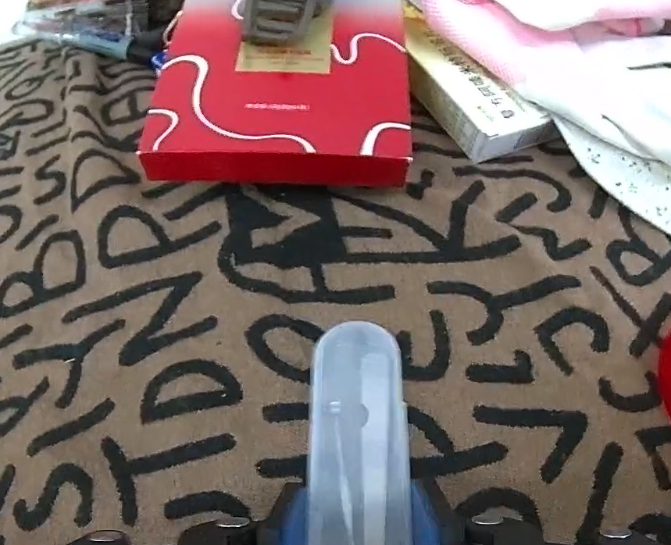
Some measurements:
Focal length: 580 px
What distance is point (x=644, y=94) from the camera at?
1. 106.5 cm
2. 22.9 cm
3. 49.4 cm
2.
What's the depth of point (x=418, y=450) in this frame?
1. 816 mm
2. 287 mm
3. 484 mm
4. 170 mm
4.
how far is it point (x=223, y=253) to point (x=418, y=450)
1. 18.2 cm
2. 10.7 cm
2.
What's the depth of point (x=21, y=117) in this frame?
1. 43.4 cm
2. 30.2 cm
2.
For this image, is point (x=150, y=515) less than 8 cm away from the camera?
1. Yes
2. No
2.
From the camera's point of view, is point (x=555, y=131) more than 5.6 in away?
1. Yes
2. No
1.
